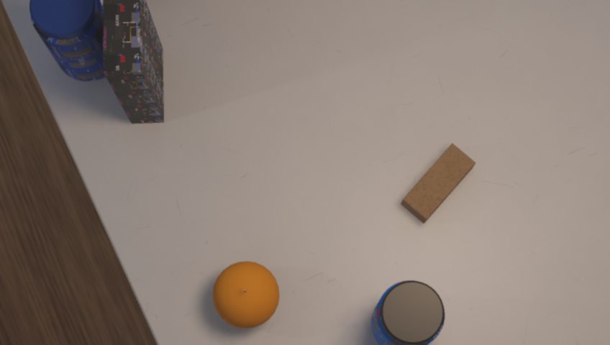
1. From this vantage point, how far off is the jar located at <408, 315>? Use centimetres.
114 cm
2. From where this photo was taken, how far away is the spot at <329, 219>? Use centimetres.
129 cm
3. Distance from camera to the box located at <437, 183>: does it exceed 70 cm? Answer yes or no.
yes
